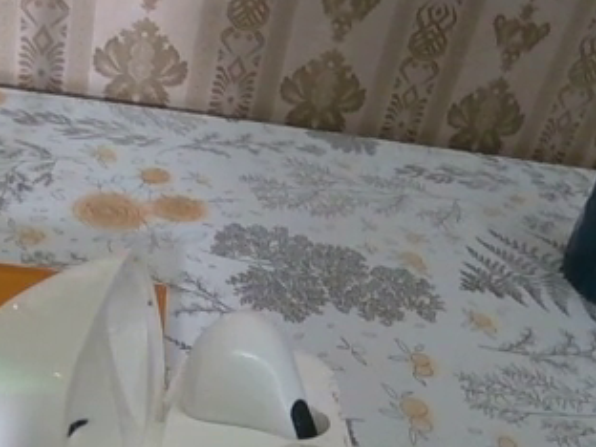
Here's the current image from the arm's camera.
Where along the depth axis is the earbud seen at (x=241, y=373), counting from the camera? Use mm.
79 millimeters.
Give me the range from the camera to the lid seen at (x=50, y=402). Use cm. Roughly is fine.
6 centimeters.
